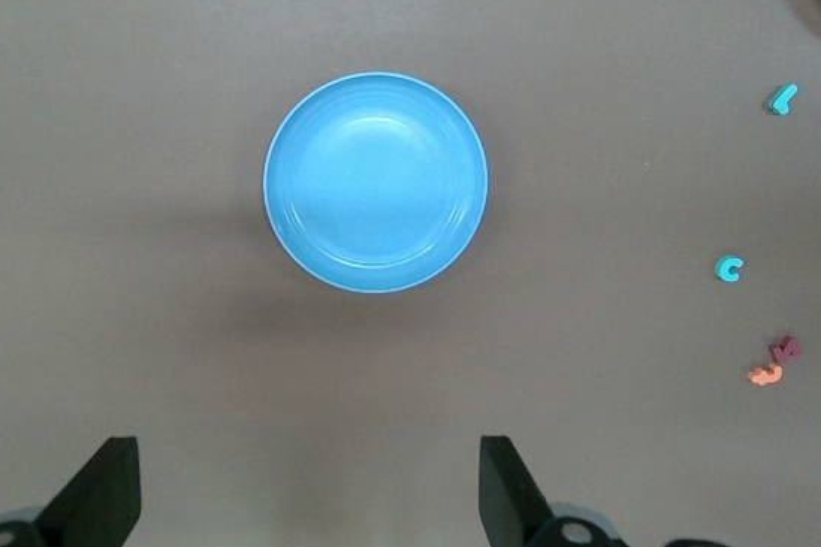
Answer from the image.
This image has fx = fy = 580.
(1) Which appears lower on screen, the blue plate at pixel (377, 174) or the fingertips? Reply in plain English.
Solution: The fingertips are lower in the picture.
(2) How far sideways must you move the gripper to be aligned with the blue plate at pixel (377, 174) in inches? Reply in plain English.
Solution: I need to move sideways to line up with the blue plate, and the move is 1.5 in right.
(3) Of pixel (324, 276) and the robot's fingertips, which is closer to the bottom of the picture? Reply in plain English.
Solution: The robot's fingertips are nearer the bottom of the picture than pixel (324, 276).
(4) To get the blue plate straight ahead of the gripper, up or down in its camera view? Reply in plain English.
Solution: For the jaws to point directly at the blue plate, the camera frame direction is up.
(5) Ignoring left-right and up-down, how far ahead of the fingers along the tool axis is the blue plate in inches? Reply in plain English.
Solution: The forward offset of the blue plate from the gripper's fingertips along the approach axis is 14.6 in.
